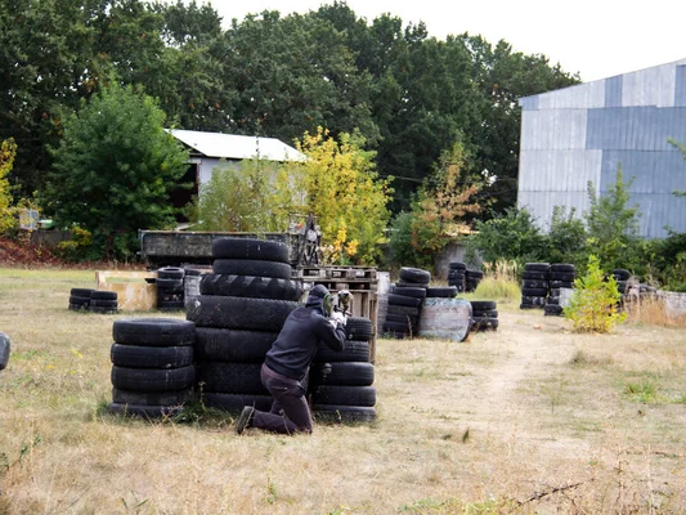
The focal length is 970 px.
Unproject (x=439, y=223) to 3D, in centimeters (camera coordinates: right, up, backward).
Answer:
(469, 166, -4680)

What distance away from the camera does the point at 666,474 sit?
774 cm

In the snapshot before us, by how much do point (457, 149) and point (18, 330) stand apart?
4015 centimetres

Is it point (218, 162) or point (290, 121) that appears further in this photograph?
point (290, 121)

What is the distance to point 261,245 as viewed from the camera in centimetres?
971

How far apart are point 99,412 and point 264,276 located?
2041 mm

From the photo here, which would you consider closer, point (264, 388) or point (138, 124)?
point (264, 388)

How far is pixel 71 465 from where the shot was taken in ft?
22.6

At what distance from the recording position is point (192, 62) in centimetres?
5346

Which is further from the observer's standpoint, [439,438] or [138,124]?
[138,124]

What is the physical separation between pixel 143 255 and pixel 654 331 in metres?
12.1

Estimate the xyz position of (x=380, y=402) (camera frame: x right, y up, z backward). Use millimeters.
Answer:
(421, -1634, -10885)

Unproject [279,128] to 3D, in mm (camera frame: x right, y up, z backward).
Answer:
(-3884, 7969, -59542)

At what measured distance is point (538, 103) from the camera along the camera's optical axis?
42580mm

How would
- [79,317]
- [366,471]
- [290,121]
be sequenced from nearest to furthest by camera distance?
1. [366,471]
2. [79,317]
3. [290,121]

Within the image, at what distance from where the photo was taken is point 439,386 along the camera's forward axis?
40.5 ft

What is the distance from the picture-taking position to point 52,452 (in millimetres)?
7154

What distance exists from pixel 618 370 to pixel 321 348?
6.51m

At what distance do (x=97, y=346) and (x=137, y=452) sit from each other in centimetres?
696

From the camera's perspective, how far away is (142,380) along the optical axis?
8821 mm

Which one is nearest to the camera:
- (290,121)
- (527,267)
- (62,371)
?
(62,371)

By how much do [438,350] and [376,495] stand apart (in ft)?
30.6

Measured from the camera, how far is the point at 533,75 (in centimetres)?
7084
